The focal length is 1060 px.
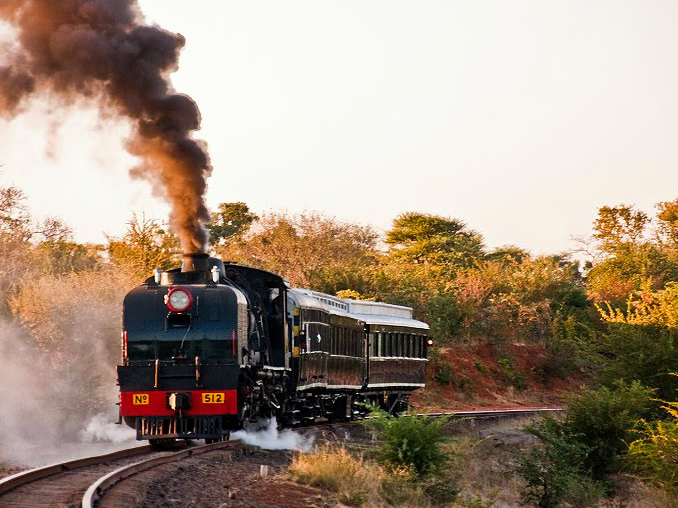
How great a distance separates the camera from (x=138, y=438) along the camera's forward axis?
1948 cm

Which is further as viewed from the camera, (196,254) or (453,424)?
(453,424)

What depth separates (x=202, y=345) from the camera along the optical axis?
19.2 m

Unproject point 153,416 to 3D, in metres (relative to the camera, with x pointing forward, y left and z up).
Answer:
(19.17, 3.36, -2.94)

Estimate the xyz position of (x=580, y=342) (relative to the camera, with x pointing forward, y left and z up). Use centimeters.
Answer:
(3547, -805, -296)

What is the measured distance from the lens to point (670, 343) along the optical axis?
29.0 meters

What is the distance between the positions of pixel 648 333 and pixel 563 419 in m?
3.68

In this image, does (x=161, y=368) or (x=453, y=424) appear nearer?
(x=161, y=368)

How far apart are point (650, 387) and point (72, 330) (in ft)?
52.8

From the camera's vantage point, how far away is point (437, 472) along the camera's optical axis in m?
19.5

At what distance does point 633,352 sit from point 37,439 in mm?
16288

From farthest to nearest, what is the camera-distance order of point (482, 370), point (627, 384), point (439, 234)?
point (439, 234)
point (482, 370)
point (627, 384)

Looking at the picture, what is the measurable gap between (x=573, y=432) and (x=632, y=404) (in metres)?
1.60

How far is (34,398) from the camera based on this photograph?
2663 centimetres

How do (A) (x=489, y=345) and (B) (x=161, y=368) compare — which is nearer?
(B) (x=161, y=368)

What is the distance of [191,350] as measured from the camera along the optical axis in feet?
63.2

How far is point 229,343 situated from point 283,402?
400 centimetres

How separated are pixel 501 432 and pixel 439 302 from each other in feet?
77.8

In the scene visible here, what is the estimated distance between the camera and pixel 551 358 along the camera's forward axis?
57028 millimetres

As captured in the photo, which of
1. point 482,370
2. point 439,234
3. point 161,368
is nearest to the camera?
point 161,368

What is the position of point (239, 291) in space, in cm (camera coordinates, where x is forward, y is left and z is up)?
(1999, 188, -72)

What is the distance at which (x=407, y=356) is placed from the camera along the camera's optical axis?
112 feet

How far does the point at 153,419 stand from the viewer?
63.3 feet
